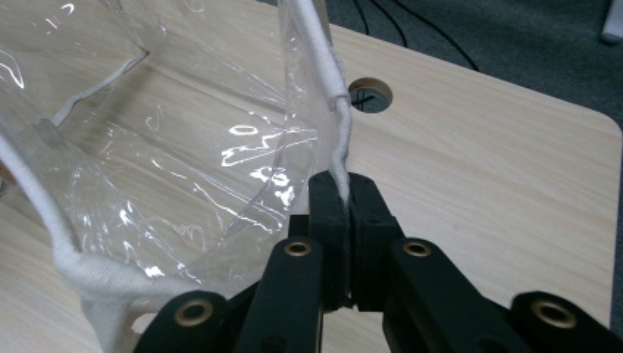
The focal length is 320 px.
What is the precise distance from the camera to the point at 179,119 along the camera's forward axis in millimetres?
333

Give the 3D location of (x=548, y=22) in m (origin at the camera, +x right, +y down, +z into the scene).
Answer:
(0.976, -0.632, 1.294)

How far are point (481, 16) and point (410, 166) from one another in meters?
1.35

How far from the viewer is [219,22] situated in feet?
1.31

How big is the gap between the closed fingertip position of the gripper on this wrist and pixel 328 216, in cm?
3.1

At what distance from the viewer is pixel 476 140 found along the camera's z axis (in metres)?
0.32

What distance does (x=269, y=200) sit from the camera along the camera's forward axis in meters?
0.29

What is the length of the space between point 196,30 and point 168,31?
34 mm

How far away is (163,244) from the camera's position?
10.81 inches

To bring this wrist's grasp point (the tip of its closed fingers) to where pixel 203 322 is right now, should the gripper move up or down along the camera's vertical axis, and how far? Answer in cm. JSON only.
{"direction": "down", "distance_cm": 1.7}

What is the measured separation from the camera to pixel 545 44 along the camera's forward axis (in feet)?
4.07

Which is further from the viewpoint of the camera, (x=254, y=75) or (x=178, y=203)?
(x=254, y=75)

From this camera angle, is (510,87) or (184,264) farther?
(510,87)

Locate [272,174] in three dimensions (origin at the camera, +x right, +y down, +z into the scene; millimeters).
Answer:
(-36, -3, 304)

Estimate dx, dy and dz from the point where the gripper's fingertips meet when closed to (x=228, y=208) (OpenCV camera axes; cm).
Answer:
(-8.3, 2.0, 17.7)

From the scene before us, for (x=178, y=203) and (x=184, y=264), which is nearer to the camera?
(x=184, y=264)

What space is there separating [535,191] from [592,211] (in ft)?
0.16

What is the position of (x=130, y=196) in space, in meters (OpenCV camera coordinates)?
(-0.167, 0.018, 0.295)

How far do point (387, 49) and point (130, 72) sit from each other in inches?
11.78

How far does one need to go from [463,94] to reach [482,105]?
2.2cm

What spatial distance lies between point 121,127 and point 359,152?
9.71 inches

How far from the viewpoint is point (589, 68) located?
1183mm

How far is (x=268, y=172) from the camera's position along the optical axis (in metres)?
0.31

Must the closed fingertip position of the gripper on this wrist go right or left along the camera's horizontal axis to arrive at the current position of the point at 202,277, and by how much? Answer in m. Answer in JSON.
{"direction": "left", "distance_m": 0.098}

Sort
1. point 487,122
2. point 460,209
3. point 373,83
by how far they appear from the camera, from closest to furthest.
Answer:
point 460,209 < point 487,122 < point 373,83

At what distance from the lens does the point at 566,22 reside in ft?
4.23

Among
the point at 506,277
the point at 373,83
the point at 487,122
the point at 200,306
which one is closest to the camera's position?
the point at 200,306
